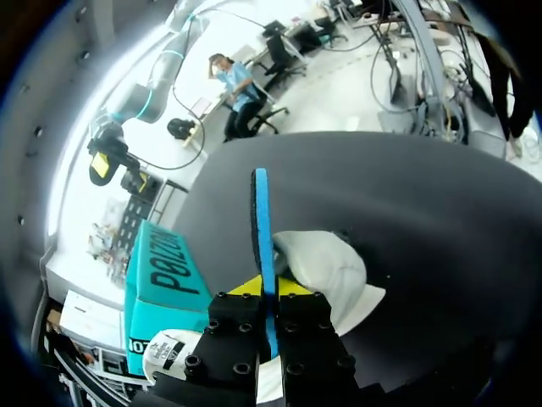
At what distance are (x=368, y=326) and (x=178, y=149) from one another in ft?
10.017

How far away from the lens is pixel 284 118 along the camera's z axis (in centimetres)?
208.8

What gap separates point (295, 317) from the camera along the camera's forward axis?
0.071 m

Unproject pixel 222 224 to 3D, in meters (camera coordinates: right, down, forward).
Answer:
(-0.116, 0.038, 0.411)

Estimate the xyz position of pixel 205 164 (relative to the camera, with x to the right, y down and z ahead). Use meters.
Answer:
(-0.301, -0.197, 0.763)

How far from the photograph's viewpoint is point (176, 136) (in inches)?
91.29

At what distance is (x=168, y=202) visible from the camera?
2603mm

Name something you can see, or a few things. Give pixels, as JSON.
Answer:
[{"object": "blue insole", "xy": [260, 228]}]

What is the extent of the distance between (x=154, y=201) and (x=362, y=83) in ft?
9.731

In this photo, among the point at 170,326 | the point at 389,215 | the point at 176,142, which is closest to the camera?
the point at 389,215

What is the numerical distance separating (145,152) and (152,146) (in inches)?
5.74

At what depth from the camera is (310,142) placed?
12.57 inches

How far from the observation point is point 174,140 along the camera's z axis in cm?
242.1

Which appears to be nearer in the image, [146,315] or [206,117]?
[146,315]

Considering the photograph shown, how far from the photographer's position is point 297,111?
76.78 inches

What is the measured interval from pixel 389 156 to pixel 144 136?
3.096m

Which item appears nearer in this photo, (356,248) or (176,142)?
(356,248)

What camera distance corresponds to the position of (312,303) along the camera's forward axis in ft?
0.257
